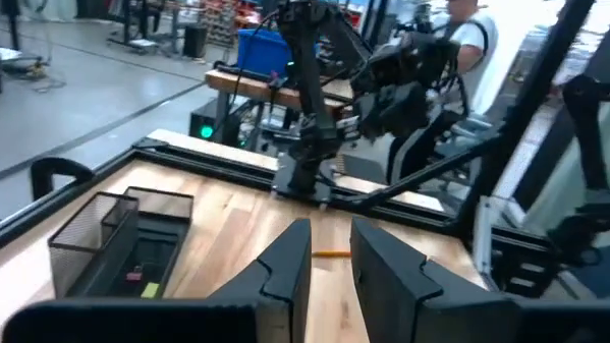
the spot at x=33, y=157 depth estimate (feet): 7.4
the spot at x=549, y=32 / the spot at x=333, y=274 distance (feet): 1.7
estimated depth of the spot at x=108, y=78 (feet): 13.7
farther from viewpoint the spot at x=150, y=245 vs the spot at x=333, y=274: spot at x=333, y=274
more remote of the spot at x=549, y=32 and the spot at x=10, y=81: spot at x=10, y=81
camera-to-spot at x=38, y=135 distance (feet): 8.3
